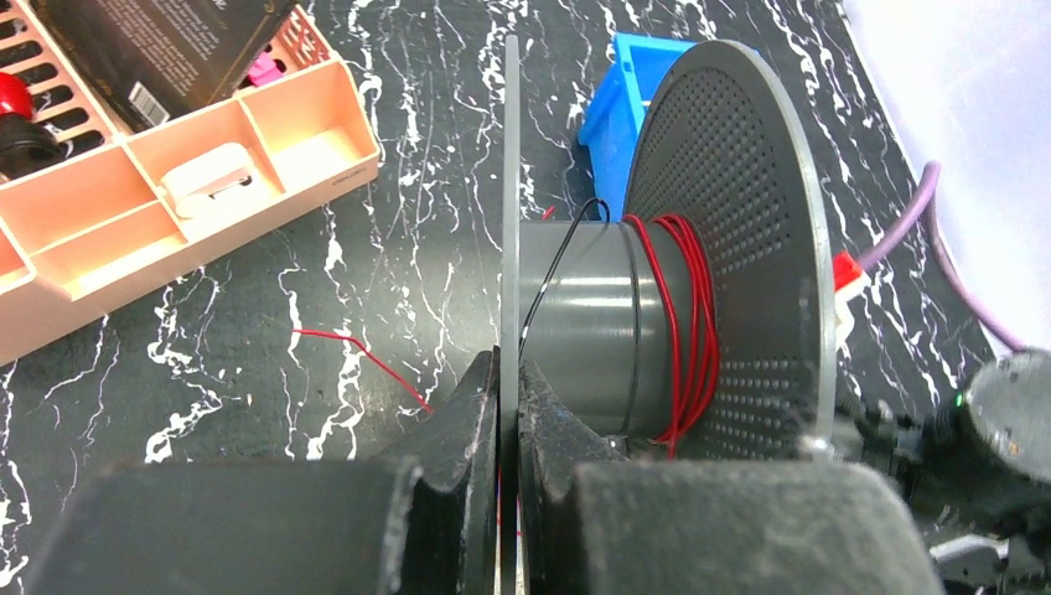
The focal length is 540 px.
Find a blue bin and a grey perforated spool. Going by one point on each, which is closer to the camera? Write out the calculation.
Blue bin: pixel (647, 55), depth ≈ 48.4 cm
Grey perforated spool: pixel (724, 161), depth ≈ 14.4 cm
Comparison: 14.4 < 48.4
Closer: grey perforated spool
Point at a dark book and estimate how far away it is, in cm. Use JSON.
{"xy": [162, 52], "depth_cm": 36.8}
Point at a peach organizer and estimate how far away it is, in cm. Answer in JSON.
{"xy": [99, 242], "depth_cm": 36.7}
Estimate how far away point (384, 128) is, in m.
0.508
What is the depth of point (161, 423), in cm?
38.4
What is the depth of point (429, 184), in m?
0.501
